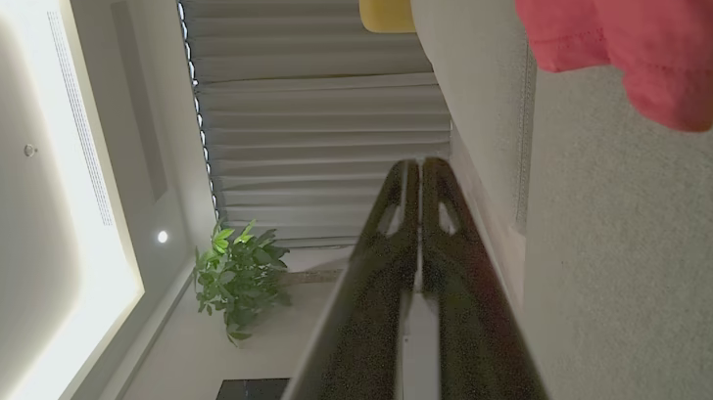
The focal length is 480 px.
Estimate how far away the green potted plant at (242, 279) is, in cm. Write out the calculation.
Real span ≈ 70.2 cm
Opposite edges: (234, 231), (250, 327)
Span in pixels = sqrt((250 - 234)^2 + (327 - 231)^2) = 97 px
Distance from the camera = focal length * real span / span in pixels = 480 * 70.2 / 97 = 347.4 cm
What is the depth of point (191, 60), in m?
3.692
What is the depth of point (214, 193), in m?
4.096
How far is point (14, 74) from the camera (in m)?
2.586
